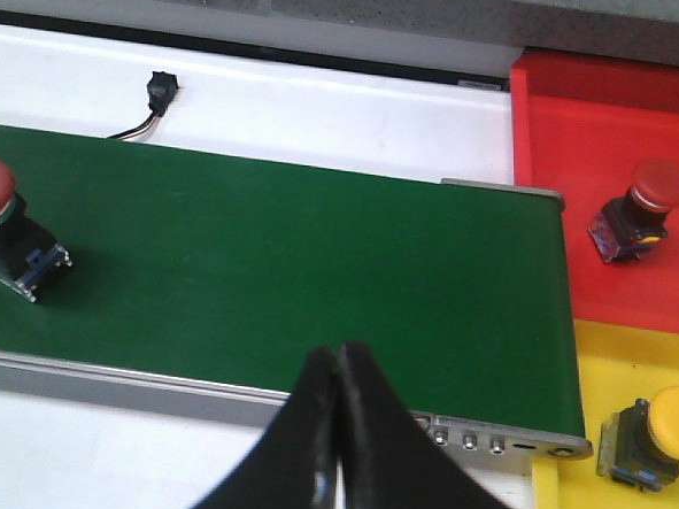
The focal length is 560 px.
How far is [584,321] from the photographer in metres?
0.347

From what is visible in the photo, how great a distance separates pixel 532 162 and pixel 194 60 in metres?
0.307

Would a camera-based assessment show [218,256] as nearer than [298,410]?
No

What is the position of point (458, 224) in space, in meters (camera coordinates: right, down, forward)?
(0.071, -0.018, 0.336)

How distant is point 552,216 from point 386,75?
0.762 ft

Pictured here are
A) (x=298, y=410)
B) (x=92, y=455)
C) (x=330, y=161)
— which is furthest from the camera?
(x=330, y=161)

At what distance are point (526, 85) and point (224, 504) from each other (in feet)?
1.518

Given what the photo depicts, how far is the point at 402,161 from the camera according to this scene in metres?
0.450

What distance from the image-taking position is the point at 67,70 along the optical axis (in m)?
0.491

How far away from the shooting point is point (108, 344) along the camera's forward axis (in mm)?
292

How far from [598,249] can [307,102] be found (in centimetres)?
26.0

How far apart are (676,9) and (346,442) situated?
46.2 centimetres

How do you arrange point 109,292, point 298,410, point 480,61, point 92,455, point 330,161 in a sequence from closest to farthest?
point 298,410
point 109,292
point 92,455
point 330,161
point 480,61

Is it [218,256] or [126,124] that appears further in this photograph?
[126,124]

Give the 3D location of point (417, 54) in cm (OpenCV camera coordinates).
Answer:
(6.9, -17.6, 49.1)

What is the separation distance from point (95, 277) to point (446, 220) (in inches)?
7.97

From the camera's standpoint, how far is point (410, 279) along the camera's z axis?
31.6cm

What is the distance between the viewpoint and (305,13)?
459 mm

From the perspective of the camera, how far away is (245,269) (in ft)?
1.039

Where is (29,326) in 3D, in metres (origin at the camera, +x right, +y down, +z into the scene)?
(-0.161, 0.037, 0.296)

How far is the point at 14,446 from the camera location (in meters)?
0.331

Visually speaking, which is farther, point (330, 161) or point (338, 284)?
point (330, 161)

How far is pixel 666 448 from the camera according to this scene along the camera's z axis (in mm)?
281
